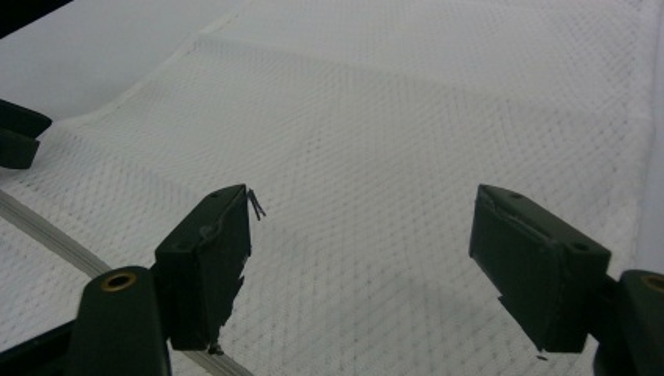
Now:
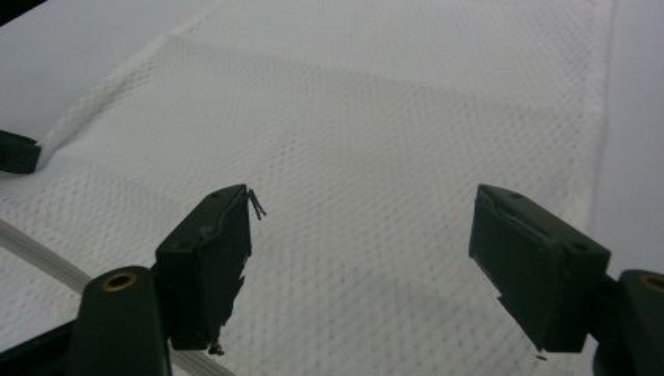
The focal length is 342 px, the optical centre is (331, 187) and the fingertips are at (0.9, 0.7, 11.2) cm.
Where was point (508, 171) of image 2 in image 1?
[545, 177]
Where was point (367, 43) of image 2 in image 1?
[396, 43]
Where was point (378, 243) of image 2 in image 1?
[406, 246]
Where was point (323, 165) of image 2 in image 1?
[349, 164]
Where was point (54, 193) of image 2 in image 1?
[80, 182]
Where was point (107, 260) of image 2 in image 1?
[127, 251]
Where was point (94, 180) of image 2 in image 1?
[119, 172]
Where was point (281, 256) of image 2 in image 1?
[305, 254]
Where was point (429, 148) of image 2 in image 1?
[460, 150]
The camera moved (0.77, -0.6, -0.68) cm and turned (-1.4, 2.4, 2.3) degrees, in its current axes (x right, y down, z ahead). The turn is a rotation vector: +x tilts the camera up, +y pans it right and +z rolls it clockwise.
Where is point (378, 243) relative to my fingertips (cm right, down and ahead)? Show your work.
In image 1: (406, 246)
Lens distortion: small
With the camera's turn undone = (406, 246) rotated by (1.4, -2.4, -2.3) degrees = (393, 234)
Shift in x = 393 - 378 = 15 px
Pixels from centre = 393 - 331 = 62 px
Depth = (focal length * move right - pixels from centre * move ahead) / shift = (342 * 0.77 - 62 * (-0.68)) / 15 = (263.34 - (-42.16)) / 15 = 305.5 / 15 = 20.4 cm
Right of the camera = (x - centre x) * depth / focal length = (378 - 331) * 20.4 / 342 = 2.8 cm
Down from the camera = (y - centre y) * depth / focal length = (243 - 187) * 20.4 / 342 = 3.3 cm
Offset = (right, down, depth) - fingertips = (2.8, 3.3, 20.4) - (0.9, 0.7, 11.2) = (1.9, 2.6, 9.2) cm
Between the fingers? no
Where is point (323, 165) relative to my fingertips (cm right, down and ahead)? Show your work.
In image 1: (349, 164)
Lens distortion: small
With the camera's turn undone = (349, 164) rotated by (1.4, -2.4, -2.3) degrees = (334, 155)
Shift in x = 334 - 323 = 11 px
Pixels from centre = 334 - 331 = 3 px
Depth = (focal length * move right - pixels from centre * move ahead) / shift = (342 * 0.77 - 3 * (-0.68)) / 11 = (263.34 - (-2.04)) / 11 = 265.38 / 11 = 24.1 cm
Right of the camera = (x - centre x) * depth / focal length = (323 - 331) * 24.1 / 342 = -0.6 cm
Down from the camera = (y - centre y) * depth / focal length = (165 - 187) * 24.1 / 342 = -1.6 cm
Offset = (right, down, depth) - fingertips = (-0.6, -1.6, 24.1) - (0.9, 0.7, 11.2) = (-1.5, -2.3, 12.9) cm
Between the fingers? no
